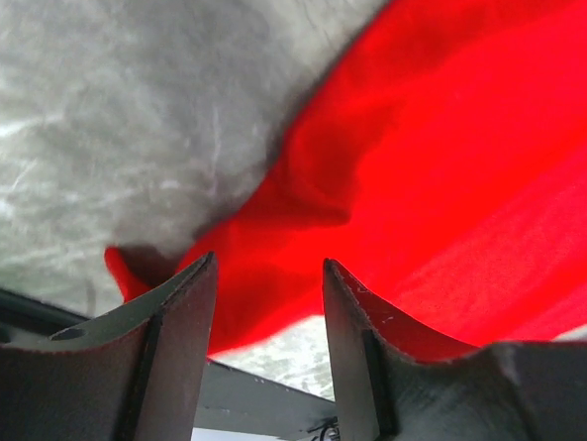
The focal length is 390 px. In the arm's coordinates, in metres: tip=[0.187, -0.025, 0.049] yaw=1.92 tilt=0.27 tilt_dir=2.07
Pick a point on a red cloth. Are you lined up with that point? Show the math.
Red cloth: at (439, 167)
Where the gripper would land: (246, 187)
Gap right in the picture ≈ 0.093 m
Gap up in the picture ≈ 0.000 m
Picture right, in the arm's axes = (cos(yaw), sin(yaw)) = (cos(1.92), sin(1.92)) = (-0.342, 0.940)
Picture up, in the arm's axes = (-sin(yaw), cos(yaw)) = (-0.940, -0.342)
Move = gap right × picture right + gap up × picture up = 0.093 × (-0.342, 0.940) + 0.000 × (-0.940, -0.342) = (-0.032, 0.087) m
Target = tip + move = (0.187, -0.025) + (-0.032, 0.087) = (0.155, 0.062) m
Distance to move = √((-0.032)² + 0.087²) = 0.093 m
Lined up (within 0.02 m)? 0.093 ≥ 0.02, so no
